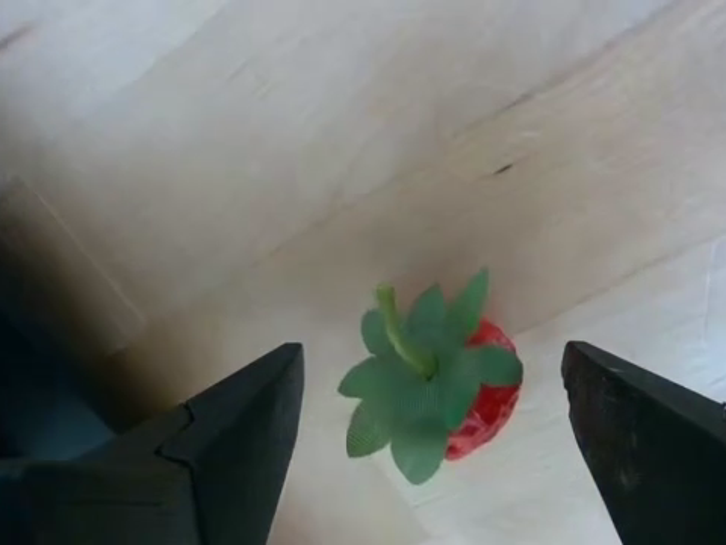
Q1. Find a strawberry and give the pixel. It may not be in the frame, in which case answer "NOT_FOUND".
A1. (439, 394)

Q2. Point to the table, then give the depth in centimeters. It may not be in the frame, in which case answer "NOT_FOUND".
A2. (341, 138), 10.4cm

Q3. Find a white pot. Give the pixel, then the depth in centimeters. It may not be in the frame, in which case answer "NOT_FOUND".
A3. NOT_FOUND

